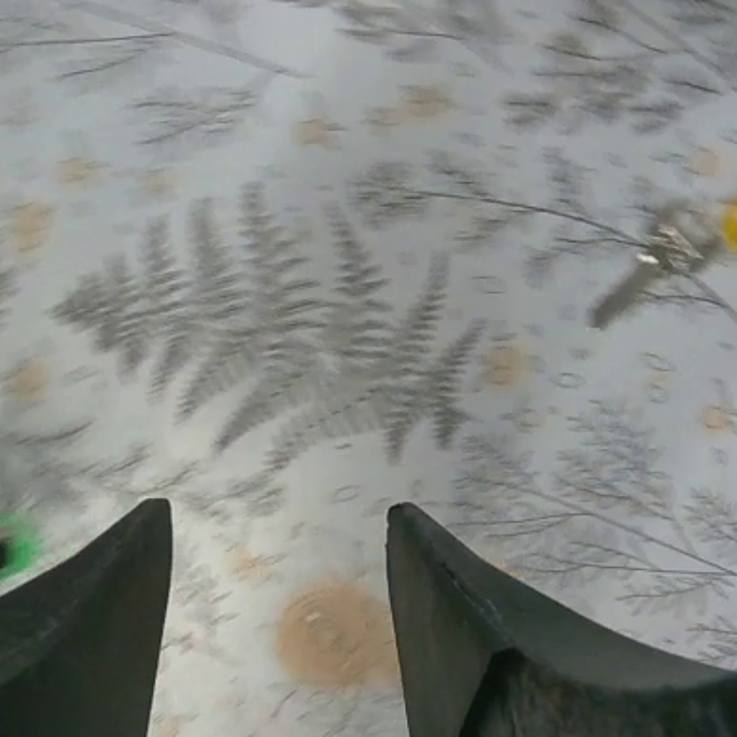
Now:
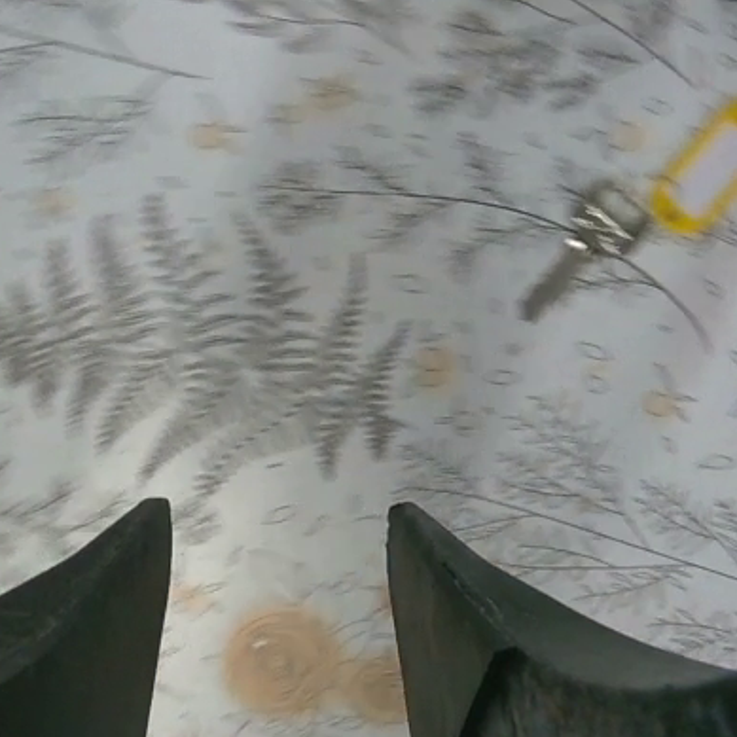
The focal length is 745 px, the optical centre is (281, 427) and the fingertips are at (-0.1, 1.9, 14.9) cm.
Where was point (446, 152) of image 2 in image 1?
[531, 164]
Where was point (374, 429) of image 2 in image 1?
[441, 419]
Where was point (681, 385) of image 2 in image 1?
out of view
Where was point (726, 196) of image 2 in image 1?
out of view
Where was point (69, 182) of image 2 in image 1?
[174, 165]
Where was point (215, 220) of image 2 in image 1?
[308, 211]
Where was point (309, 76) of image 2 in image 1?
[408, 84]
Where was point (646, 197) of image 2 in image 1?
[718, 220]
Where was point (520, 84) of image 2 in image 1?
[606, 105]
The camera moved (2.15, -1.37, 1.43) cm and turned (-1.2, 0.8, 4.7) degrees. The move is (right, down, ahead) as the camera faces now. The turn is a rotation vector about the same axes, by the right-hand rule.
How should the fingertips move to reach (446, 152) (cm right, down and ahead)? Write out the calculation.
In image 1: (531, 164)
Lens distortion: small
Corrected for the turn = (531, 164) rotated by (1.2, -0.8, -4.7) degrees = (498, 128)
Disparity in x = 498 − 446 = 52 px
Pixels from centre = 498 − 281 = 217 px
Depth = (focal length × move right − pixels from centre × move ahead) ÷ disparity = (745 × 2.15 − 217 × 1.43) ÷ 52 = (1601.75 − 310.31) ÷ 52 = 1291.44 ÷ 52 = 24.8 cm
Right of the camera = (x − centre x) × depth ÷ focal length = (446 − 281) × 24.8 ÷ 745 = 5.5 cm
Down from the camera = (y − centre y) × depth ÷ focal length = (152 − 427) × 24.8 ÷ 745 = -9.2 cm
Offset = (right, down, depth) − fingertips = (5.5, -9.2, 24.8) − (-0.1, 1.9, 14.9) = (5.6, -11.1, 9.9) cm
Would the fingertips close on that exact spot? no
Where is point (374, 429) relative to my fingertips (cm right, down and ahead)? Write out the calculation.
In image 1: (441, 419)
Lens distortion: small
Corrected for the turn = (441, 419) rotated by (1.2, -0.8, -4.7) degrees = (428, 391)
Disparity in x = 428 − 374 = 54 px
Pixels from centre = 428 − 281 = 147 px
Depth = (focal length × move right − pixels from centre × move ahead) ÷ disparity = (745 × 2.15 − 147 × 1.43) ÷ 54 = (1601.75 − 210.21) ÷ 54 = 1391.54 ÷ 54 = 25.8 cm
Right of the camera = (x − centre x) × depth ÷ focal length = (374 − 281) × 25.8 ÷ 745 = 3.2 cm
Down from the camera = (y − centre y) × depth ÷ focal length = (429 − 427) × 25.8 ÷ 745 = 0.1 cm
Offset = (right, down, depth) − fingertips = (3.2, 0.1, 25.8) − (-0.1, 1.9, 14.9) = (3.3, -1.8, 10.9) cm
Would the fingertips close on that exact spot? no
